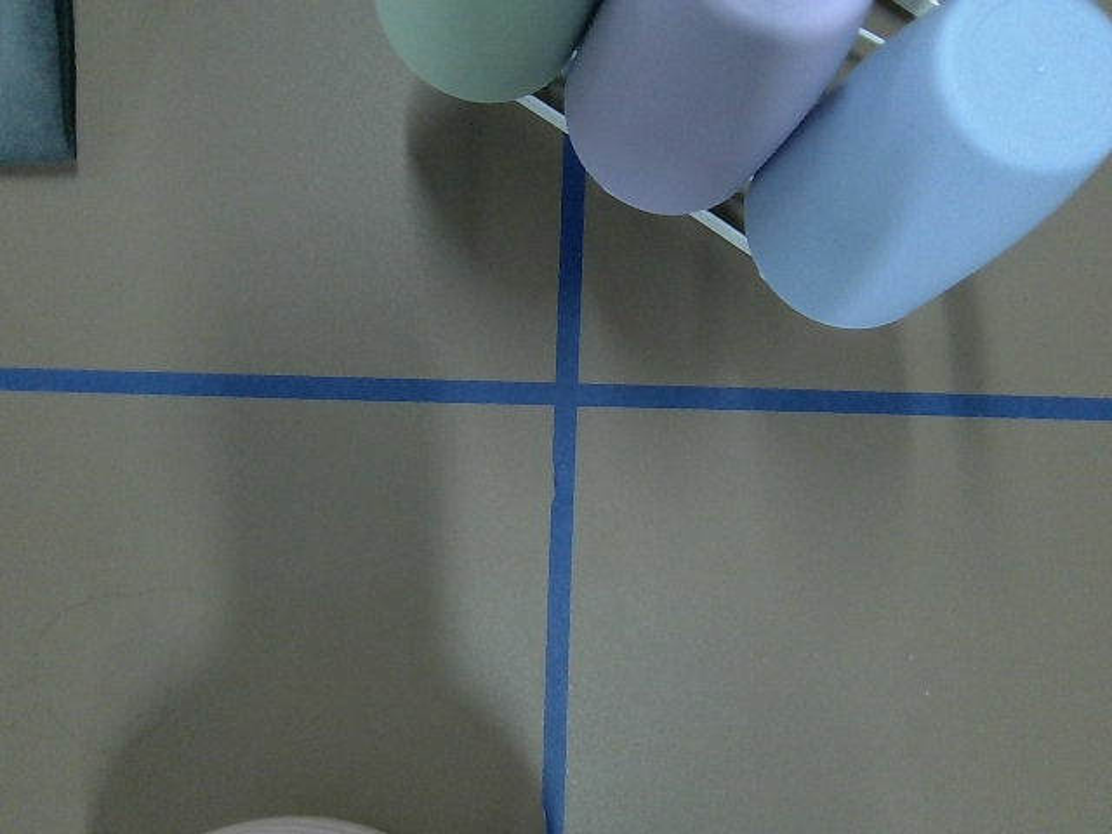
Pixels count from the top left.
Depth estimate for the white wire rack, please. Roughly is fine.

~342mm

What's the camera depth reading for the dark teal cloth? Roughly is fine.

~337mm

